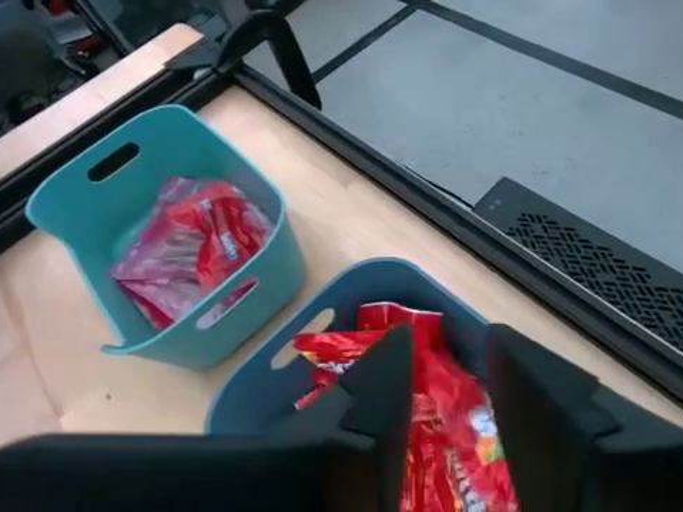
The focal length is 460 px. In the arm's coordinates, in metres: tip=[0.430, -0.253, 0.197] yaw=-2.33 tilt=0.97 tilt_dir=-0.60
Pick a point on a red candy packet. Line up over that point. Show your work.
Red candy packet: pixel (441, 412)
Going straight down, the gripper lands at: (502, 472)
Error right in the image ≈ -0.023 m
Error up in the image ≈ 0.017 m
Image right, in the arm's axes = (cos(yaw), sin(yaw)) = (cos(-2.33), sin(-2.33)) = (-0.688, -0.725)
Image up, in the arm's axes = (-sin(yaw), cos(yaw)) = (0.725, -0.688)
Move = error right · image right + error up · image up = -0.023 · (-0.688, -0.725) + 0.017 · (0.725, -0.688) = (0.028, 0.005) m
Target = tip + move = (0.430, -0.253) + (0.028, 0.005) = (0.458, -0.248) m
Distance to move = √(0.028² + 0.005²) = 0.028 m
Lined up before moving (within 0.02 m)? 0.028 ≥ 0.02, so no
